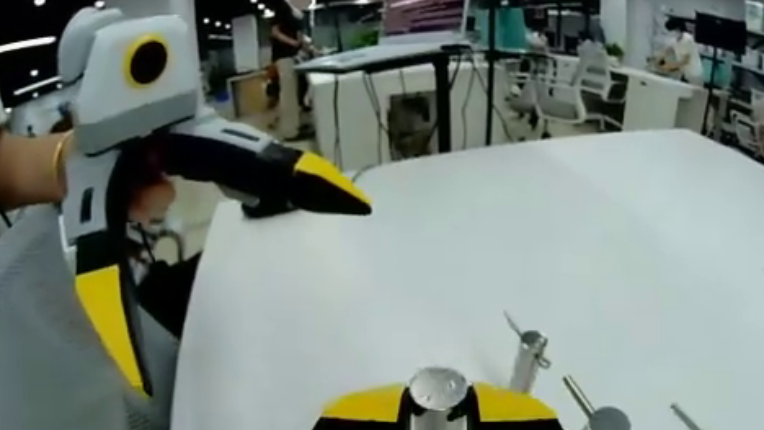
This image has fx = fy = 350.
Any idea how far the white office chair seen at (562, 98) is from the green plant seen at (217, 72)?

4948 millimeters

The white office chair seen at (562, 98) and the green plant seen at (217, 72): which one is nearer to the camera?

The white office chair

